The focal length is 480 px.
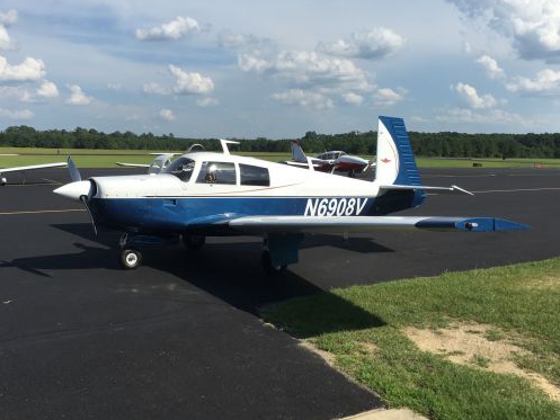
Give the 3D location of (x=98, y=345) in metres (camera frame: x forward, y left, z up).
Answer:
(5.67, 2.16, -1.61)

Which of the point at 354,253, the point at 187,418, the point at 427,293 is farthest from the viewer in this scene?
the point at 354,253

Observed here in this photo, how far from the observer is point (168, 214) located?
867cm

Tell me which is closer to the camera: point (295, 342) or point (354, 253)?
point (295, 342)

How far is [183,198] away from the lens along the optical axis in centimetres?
875

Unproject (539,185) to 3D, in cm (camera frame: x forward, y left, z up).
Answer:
(3389, -1755, 170)

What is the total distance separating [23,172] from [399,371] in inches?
1531

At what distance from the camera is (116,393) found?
4530 millimetres

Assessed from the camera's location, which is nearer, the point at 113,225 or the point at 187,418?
the point at 187,418

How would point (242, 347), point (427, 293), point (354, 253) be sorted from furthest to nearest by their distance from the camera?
point (354, 253) > point (427, 293) > point (242, 347)

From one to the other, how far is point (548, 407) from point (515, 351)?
1.39 m

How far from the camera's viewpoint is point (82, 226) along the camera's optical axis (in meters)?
13.9

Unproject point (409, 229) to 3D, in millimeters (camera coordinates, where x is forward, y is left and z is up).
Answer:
(6603, -1729, -254)

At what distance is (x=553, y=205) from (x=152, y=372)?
21769 mm

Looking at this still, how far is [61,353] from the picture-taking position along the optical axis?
5402 mm

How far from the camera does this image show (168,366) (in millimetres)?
5149

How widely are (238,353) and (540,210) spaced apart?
18.6 meters

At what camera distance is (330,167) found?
3885 cm

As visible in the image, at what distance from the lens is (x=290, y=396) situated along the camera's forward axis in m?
4.57

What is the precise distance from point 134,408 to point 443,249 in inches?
372

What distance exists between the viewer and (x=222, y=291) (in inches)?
319

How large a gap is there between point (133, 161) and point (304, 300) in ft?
179

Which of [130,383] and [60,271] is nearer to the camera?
[130,383]
